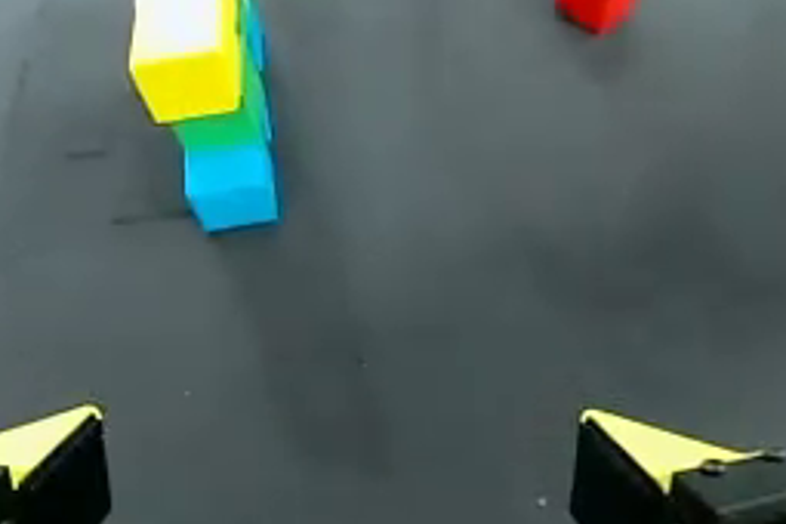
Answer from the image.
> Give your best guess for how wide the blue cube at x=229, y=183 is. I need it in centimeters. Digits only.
3
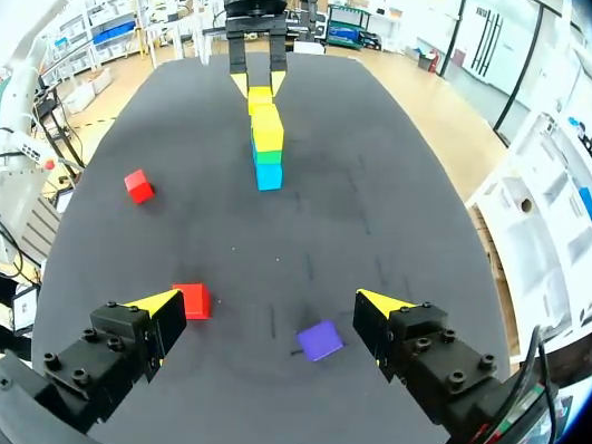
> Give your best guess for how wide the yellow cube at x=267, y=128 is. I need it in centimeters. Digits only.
3
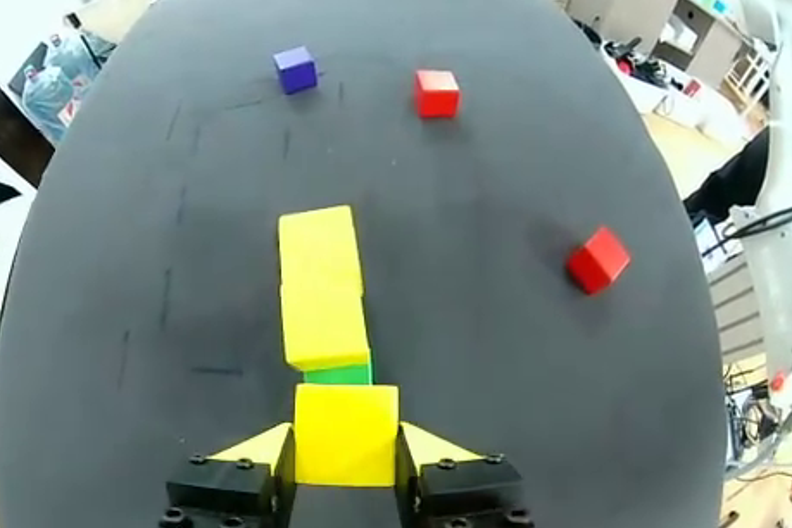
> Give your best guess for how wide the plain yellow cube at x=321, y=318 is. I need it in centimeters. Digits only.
3
